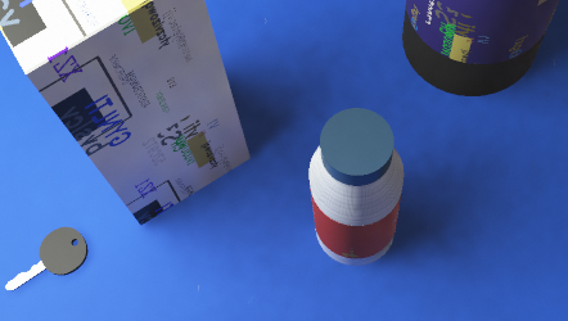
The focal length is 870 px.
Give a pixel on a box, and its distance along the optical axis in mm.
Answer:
(112,35), 318 mm

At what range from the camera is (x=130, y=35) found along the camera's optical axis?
1.066ft

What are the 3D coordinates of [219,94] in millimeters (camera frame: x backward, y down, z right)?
(-407, -31, -30)

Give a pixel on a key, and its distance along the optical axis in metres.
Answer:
[55, 256], 0.479 metres

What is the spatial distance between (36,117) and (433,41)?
0.773ft

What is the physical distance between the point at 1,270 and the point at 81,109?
174 millimetres

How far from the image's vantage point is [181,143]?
1.402ft

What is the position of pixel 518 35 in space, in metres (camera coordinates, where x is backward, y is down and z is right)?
(-0.438, -0.062, 0.115)

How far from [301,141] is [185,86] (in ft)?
0.420

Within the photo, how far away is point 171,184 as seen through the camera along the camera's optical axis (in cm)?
46.2

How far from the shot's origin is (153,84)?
0.365 meters

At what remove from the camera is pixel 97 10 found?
1.029ft

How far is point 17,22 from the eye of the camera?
12.38 inches

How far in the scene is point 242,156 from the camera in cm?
48.5

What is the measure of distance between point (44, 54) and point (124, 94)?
0.054 metres

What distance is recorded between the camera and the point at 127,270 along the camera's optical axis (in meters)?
0.477
